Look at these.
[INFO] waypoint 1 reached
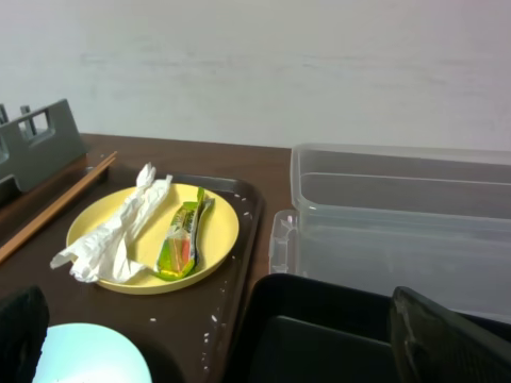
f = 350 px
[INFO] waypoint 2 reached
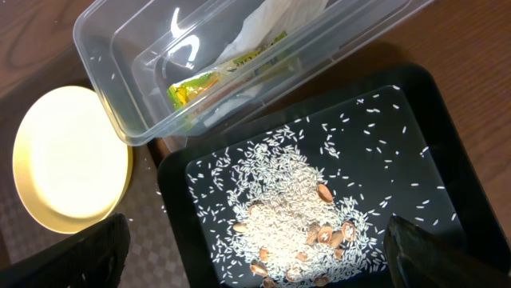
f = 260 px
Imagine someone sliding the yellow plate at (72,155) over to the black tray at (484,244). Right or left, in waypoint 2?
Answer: right
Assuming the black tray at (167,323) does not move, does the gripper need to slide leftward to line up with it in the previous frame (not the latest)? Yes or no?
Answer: yes
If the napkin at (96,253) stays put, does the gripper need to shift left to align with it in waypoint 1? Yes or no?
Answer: yes
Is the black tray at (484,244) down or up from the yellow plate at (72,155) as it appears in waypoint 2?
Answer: down
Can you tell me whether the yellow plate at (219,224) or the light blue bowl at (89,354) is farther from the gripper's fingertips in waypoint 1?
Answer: the yellow plate
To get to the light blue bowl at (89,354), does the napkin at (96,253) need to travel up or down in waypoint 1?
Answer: down
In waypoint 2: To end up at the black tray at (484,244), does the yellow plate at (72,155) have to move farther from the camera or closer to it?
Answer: closer
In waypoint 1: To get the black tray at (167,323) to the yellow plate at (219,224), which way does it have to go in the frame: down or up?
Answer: up
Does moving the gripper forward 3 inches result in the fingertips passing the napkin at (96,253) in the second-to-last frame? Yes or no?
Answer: no
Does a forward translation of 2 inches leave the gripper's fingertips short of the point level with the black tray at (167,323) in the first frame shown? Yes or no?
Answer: yes
